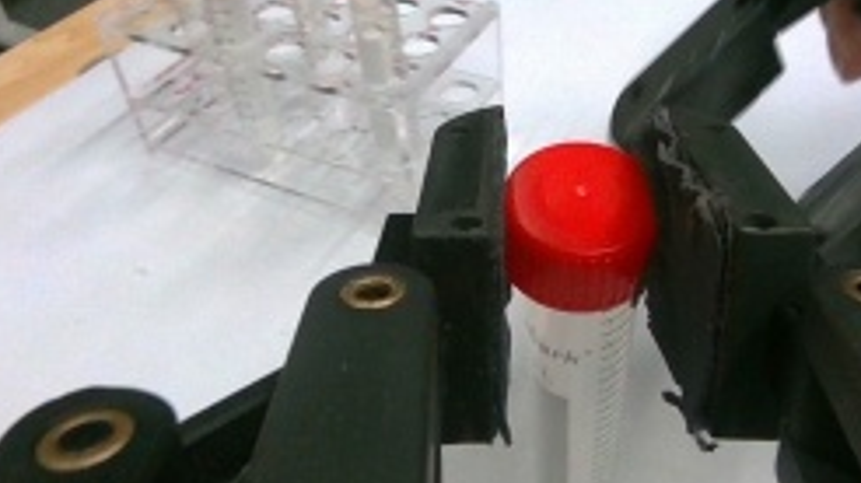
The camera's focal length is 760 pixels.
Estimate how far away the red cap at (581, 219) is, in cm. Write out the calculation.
Actual size ≈ 1.9 cm
Endpoints: (581, 145), (581, 309)
Apparent size = 309 - 145 = 164 px
Depth = focal length · actual size / apparent size = 760 · 1.9 / 164 = 8.8 cm
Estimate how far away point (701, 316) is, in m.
0.077
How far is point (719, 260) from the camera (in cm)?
7.2
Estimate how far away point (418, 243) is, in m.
0.074
